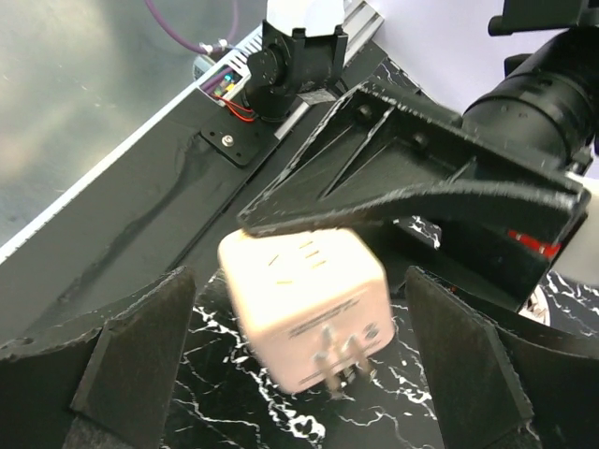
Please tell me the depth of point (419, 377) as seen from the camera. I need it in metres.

0.466 metres

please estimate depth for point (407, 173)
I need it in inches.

5.8 inches

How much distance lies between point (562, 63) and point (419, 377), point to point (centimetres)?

39.7 centimetres

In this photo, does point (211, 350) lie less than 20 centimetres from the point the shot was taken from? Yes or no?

no

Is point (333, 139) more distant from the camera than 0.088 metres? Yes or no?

yes

